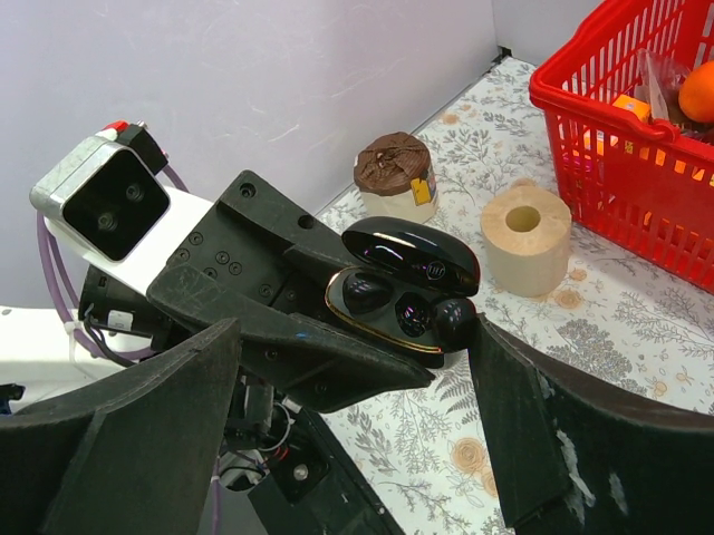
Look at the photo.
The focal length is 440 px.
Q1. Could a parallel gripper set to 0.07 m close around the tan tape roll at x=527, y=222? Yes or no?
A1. No

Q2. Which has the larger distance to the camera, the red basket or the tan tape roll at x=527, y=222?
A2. The tan tape roll

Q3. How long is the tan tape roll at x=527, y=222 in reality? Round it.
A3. 0.14 m

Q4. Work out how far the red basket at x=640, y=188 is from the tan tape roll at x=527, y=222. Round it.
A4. 0.13 m

